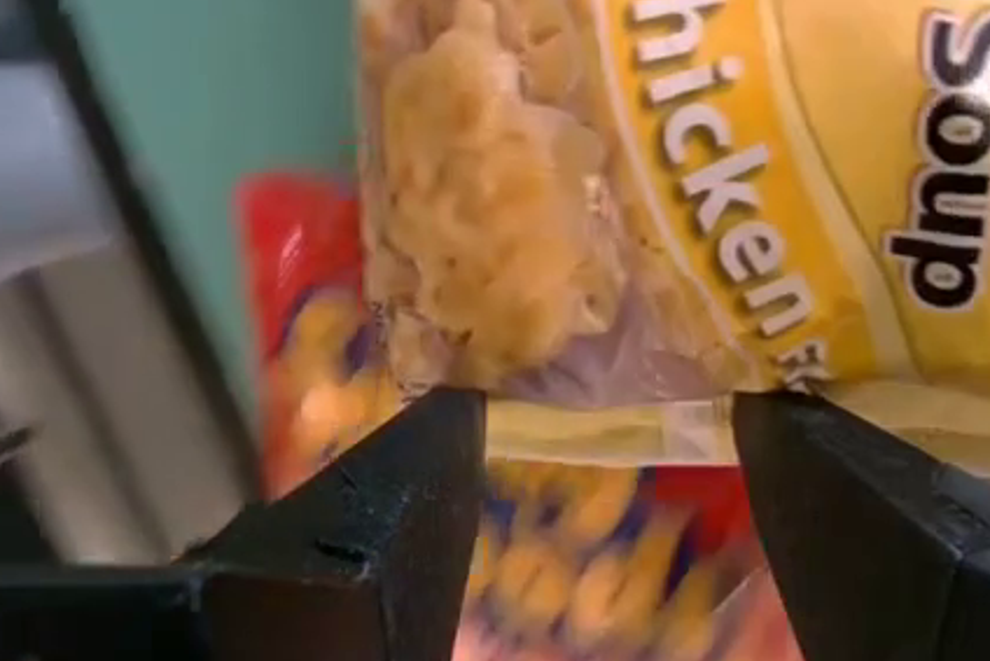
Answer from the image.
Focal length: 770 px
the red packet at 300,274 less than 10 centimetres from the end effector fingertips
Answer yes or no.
yes
